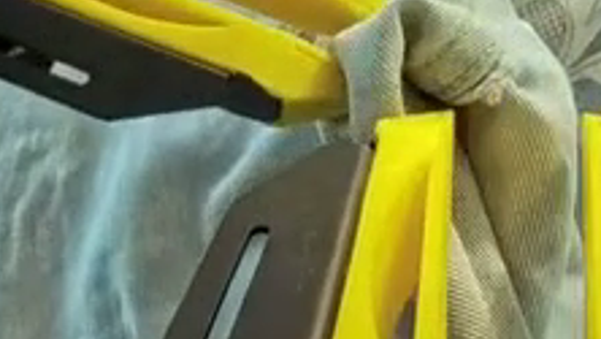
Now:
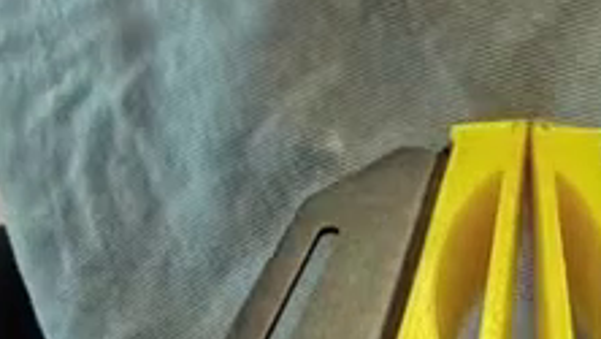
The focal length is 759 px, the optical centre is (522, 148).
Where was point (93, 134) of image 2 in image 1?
[37, 187]
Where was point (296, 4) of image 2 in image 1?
[186, 171]
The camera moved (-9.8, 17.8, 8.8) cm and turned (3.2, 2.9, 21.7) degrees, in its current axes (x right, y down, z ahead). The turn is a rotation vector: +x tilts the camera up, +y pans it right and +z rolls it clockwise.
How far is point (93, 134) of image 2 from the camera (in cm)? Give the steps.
Same point in image 1: (37, 187)
Lens distortion: too large to triangulate
Estimated depth ≈ 33.4 cm
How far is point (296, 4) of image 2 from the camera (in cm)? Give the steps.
Same point in image 1: (186, 171)
Lens distortion: too large to triangulate
Estimated depth ≈ 32.7 cm
